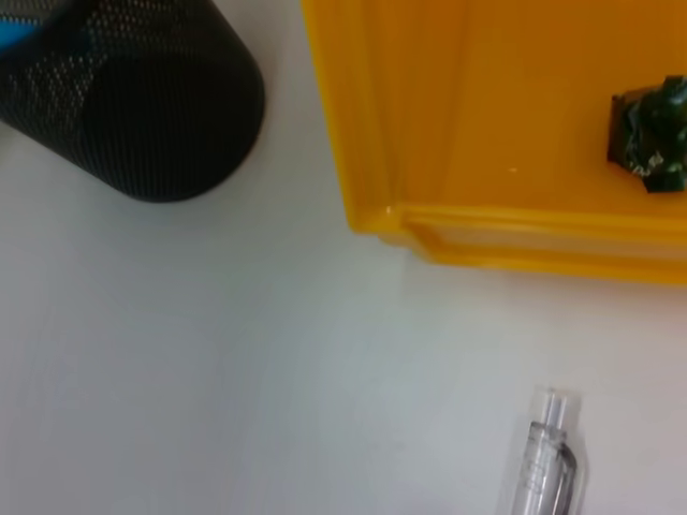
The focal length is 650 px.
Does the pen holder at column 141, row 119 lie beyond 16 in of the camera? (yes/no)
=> no
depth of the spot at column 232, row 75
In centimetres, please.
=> about 23.2 cm
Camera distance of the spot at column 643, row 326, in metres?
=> about 0.204 m
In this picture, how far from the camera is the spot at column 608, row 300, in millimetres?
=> about 209 mm
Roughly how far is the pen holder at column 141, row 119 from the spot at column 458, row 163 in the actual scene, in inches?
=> about 4.3 in
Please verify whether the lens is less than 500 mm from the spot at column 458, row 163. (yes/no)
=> yes
